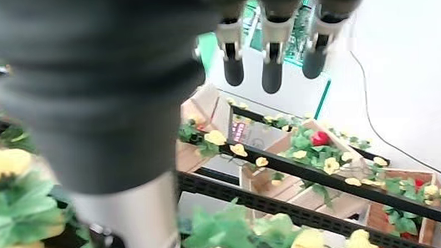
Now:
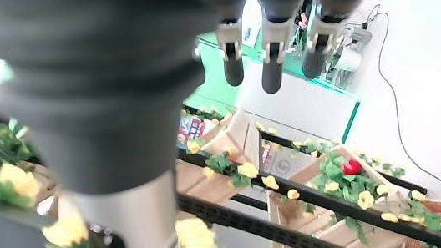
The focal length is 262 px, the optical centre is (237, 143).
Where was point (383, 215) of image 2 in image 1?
[347, 180]
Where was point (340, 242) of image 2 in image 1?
[307, 207]
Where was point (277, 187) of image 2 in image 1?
[246, 155]
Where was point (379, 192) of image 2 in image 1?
[344, 159]
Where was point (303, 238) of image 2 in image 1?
[270, 201]
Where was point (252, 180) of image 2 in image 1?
[220, 148]
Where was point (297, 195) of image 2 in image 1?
[266, 163]
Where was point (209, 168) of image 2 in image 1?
hidden
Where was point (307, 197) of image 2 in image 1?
[275, 164]
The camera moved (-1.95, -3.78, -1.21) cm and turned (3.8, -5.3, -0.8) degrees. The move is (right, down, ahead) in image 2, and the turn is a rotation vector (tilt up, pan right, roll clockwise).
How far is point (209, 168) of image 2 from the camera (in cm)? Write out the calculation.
In image 1: hidden, so can't triangulate
Depth: about 65.2 cm
